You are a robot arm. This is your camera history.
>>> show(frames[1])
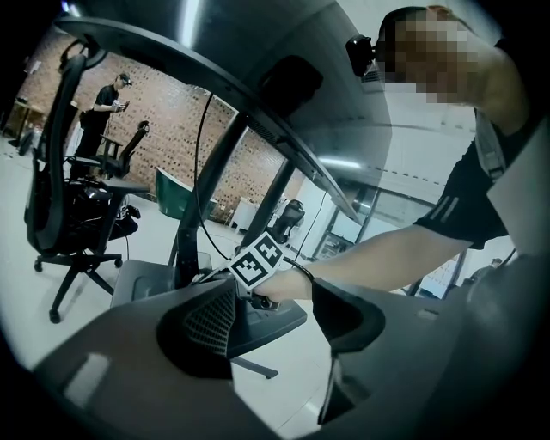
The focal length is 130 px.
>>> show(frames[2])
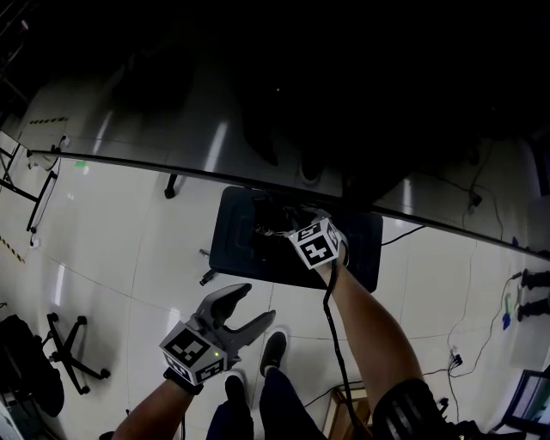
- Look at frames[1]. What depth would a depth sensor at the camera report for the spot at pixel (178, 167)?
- 2.18 m
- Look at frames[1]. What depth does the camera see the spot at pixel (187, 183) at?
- 2.40 m
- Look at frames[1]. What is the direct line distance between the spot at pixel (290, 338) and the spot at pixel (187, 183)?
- 3.07 m
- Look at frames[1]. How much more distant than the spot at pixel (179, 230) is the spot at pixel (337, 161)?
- 0.10 m
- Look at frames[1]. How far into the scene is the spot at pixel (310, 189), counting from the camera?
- 4.13 m
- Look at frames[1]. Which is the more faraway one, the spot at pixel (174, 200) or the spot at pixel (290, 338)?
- The spot at pixel (174, 200)
